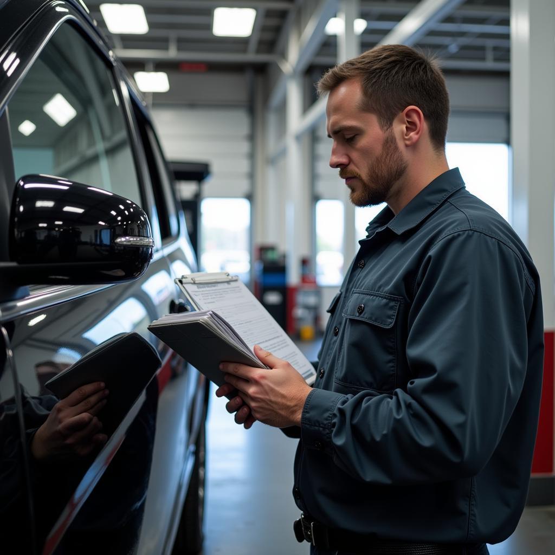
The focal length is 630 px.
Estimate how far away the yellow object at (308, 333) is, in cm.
1031.2
